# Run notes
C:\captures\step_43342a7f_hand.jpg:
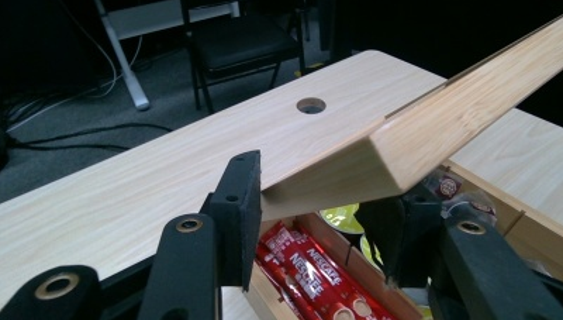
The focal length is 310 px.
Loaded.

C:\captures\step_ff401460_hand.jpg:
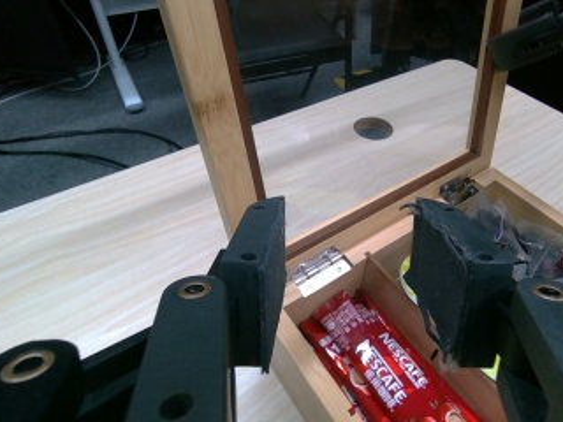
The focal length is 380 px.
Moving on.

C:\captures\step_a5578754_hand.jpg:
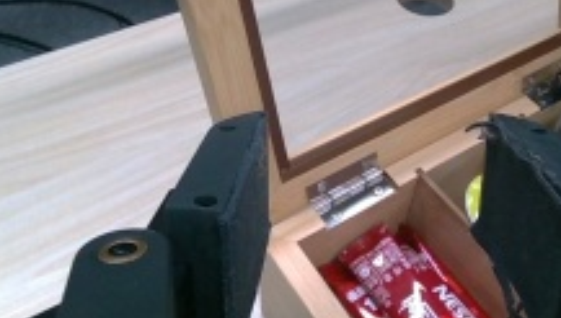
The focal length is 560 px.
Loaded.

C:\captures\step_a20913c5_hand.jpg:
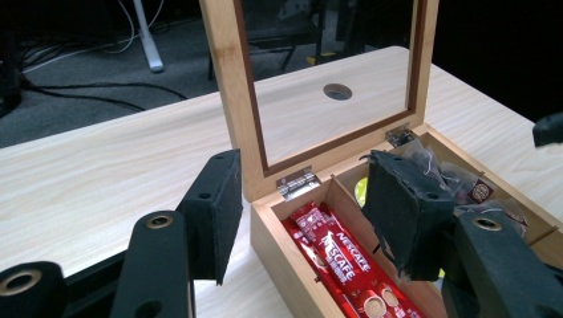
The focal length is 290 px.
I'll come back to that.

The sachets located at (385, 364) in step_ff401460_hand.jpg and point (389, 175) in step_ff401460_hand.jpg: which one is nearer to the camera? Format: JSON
{"result": "sachets located at (385, 364) in step_ff401460_hand.jpg"}

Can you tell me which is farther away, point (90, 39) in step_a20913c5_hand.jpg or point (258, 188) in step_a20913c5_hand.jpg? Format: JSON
{"result": "point (90, 39) in step_a20913c5_hand.jpg"}

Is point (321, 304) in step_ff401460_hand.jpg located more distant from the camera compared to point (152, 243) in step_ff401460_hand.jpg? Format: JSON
{"result": false}

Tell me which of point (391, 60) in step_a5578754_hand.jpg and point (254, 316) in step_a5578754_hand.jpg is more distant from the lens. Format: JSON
{"result": "point (254, 316) in step_a5578754_hand.jpg"}

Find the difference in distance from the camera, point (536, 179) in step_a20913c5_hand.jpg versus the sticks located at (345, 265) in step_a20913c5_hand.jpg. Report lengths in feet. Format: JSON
{"result_ft": 0.5}

